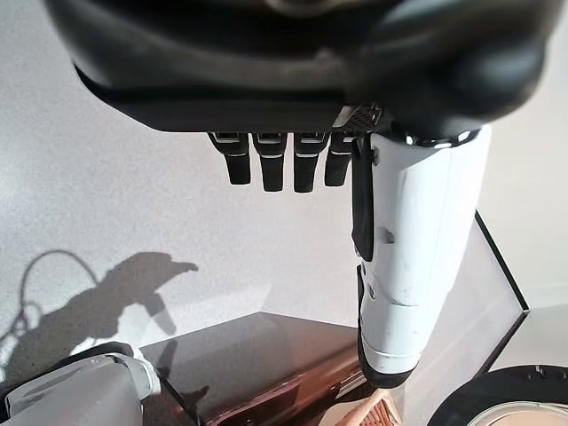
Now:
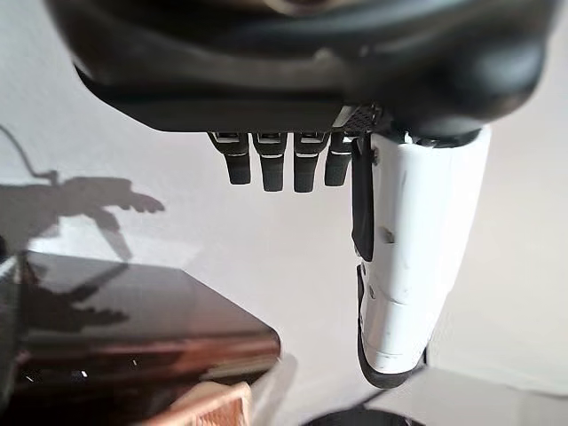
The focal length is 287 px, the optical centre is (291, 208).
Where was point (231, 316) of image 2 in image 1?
[327, 334]
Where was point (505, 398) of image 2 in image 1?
out of view
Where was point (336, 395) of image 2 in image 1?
[449, 375]
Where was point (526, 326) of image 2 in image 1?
out of view
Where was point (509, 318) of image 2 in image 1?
out of view
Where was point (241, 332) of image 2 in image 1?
[344, 344]
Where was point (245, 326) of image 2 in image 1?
[344, 338]
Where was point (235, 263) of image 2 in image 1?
[303, 287]
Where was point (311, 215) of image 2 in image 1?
[349, 216]
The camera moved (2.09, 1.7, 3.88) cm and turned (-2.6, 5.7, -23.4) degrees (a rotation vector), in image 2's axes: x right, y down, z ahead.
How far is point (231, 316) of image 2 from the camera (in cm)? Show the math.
Same point in image 1: (327, 334)
Lens distortion: small
With the camera's turn undone = (327, 334) rotated by (2.6, -5.7, 23.4) degrees = (249, 317)
Parallax in x = 249 - 231 = 18 px
Pixels from centre = 249 - 291 = -42 px
Depth = (focal length * move right - pixels from centre * move ahead) / parallax = (287 * 2.09 - (-42) * 3.88) / 18 = (599.83 - (-162.96)) / 18 = 762.79 / 18 = 42.4 cm
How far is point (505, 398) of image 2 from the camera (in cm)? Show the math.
Same point in image 1: out of view, so can't triangulate
Estimated depth ~ 132.5 cm
